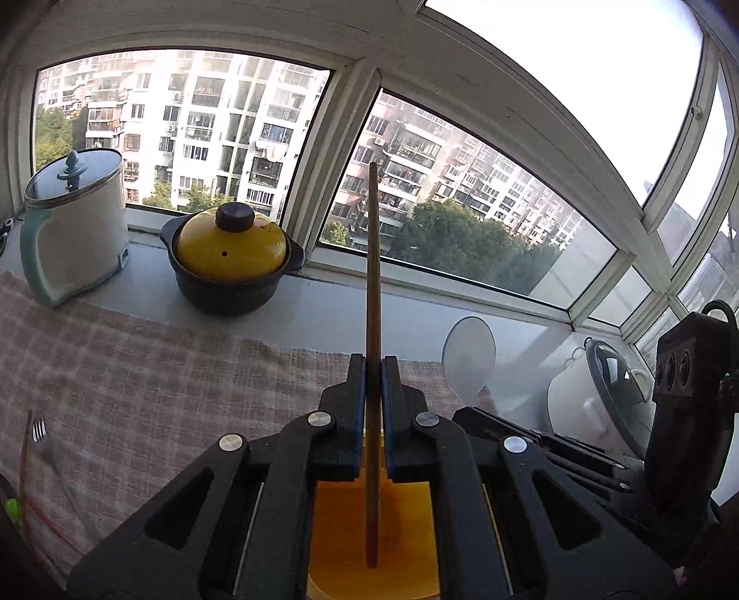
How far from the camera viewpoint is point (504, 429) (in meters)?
0.127

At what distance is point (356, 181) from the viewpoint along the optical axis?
0.433m

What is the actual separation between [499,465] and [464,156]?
1.543 ft

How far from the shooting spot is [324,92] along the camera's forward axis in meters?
0.319

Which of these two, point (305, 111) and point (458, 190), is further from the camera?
point (458, 190)

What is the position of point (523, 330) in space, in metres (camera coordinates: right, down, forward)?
(0.378, 0.097, 0.628)

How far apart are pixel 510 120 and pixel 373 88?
0.649ft

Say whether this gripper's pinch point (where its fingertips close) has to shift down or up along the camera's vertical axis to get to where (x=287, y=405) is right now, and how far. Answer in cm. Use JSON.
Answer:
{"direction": "down", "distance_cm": 9.1}

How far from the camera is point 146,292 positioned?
0.301 m

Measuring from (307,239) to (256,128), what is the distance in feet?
0.636

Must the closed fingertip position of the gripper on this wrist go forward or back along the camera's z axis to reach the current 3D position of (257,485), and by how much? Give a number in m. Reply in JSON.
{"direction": "back", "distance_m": 0.069}

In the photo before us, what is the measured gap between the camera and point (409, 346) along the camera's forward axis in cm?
44.0

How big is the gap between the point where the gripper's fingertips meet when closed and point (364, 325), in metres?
0.306

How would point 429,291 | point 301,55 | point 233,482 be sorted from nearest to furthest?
point 233,482
point 301,55
point 429,291

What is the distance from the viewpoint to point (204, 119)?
313 millimetres

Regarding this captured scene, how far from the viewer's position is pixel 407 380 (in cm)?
37.9

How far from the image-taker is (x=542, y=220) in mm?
540

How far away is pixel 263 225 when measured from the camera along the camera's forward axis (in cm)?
34.3

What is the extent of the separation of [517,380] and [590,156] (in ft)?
1.477

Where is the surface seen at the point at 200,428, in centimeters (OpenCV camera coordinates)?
(-17.1, 13.8, 22.3)

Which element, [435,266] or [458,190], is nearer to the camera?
[458,190]

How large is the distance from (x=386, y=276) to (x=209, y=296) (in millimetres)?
318

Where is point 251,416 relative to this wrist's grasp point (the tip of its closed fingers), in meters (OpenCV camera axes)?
(-0.124, 0.096, 0.129)

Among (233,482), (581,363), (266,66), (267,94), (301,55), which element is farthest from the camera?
(581,363)

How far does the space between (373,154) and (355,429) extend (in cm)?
41.3

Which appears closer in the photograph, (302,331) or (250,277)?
(250,277)

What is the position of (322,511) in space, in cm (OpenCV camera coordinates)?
(-4.7, 21.2, 21.0)
